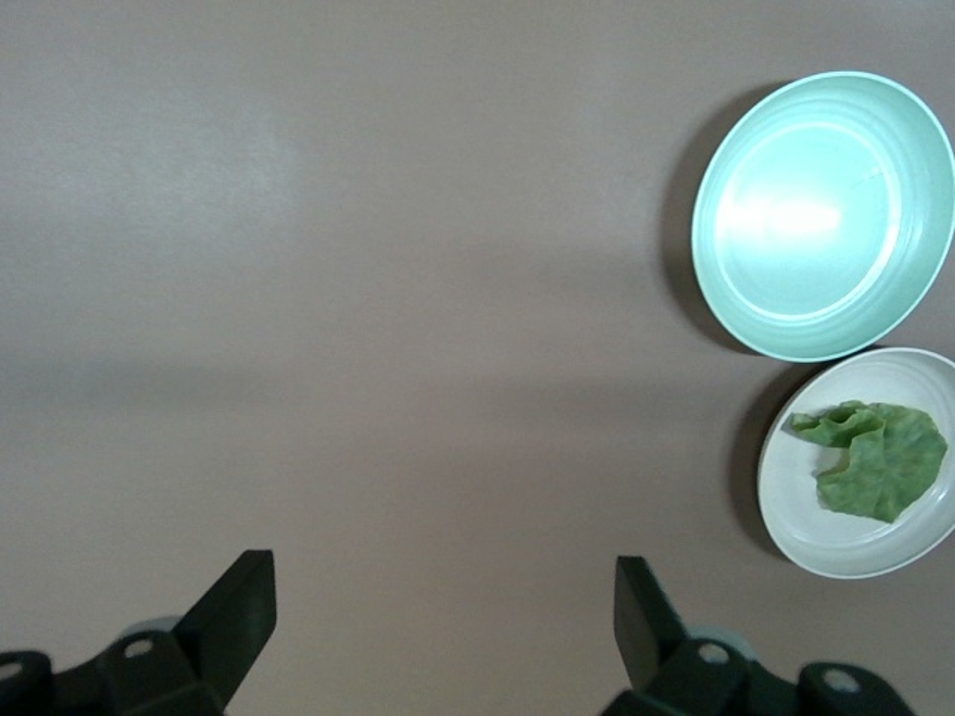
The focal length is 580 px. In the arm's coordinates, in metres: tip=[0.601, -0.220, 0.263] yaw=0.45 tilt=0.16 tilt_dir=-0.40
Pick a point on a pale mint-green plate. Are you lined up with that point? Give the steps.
Pale mint-green plate: at (824, 212)
Where the gripper would land: (428, 373)
Offset right in the picture ≈ 0.295 m
Offset up in the picture ≈ 0.111 m
Picture right, in the arm's axes = (cos(yaw), sin(yaw)) = (cos(0.45), sin(0.45)) = (0.900, 0.435)
Picture up, in the arm's axes = (-sin(yaw), cos(yaw)) = (-0.435, 0.900)
Move = offset right × picture right + offset up × picture up = 0.295 × (0.900, 0.435) + 0.111 × (-0.435, 0.900) = (0.217, 0.228) m
Goal = tip + move = (0.601, -0.220) + (0.217, 0.228) = (0.818, 0.008) m
Distance to move = √(0.217² + 0.228²) = 0.315 m
Lined up (within 0.02 m)? 0.315 ≥ 0.02, so no
